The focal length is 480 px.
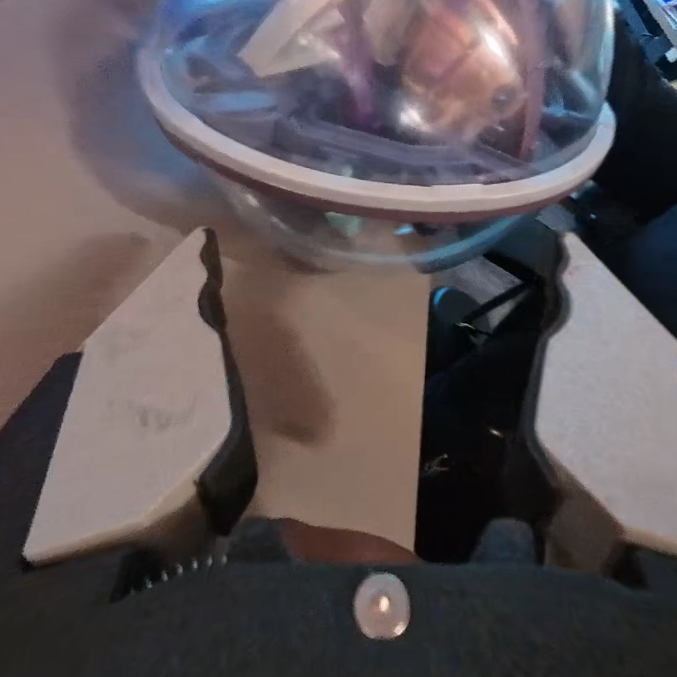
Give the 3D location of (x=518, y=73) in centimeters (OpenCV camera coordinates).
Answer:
(4.9, -7.2, 11.6)

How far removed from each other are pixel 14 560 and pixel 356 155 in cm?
9.9

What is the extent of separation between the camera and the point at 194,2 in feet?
0.42

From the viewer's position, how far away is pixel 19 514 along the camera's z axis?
2.78 inches

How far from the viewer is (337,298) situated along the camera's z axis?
22.2 centimetres

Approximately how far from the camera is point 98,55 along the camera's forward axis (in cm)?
21.0

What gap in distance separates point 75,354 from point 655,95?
430 mm

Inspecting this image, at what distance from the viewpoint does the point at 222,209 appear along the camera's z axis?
0.689 feet

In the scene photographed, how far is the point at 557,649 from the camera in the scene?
0.05 m

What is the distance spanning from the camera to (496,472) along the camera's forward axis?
0.29 m

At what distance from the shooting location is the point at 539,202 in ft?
0.42

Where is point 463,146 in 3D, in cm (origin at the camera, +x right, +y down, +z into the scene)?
(3.3, -5.2, 11.8)

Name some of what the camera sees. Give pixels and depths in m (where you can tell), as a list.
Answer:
- pale equator ring [372, 177]
- maze ball [375, 34]: 0.112 m
